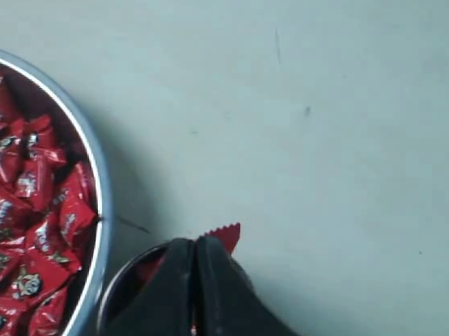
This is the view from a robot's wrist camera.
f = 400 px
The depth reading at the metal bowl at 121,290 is 0.163 m.
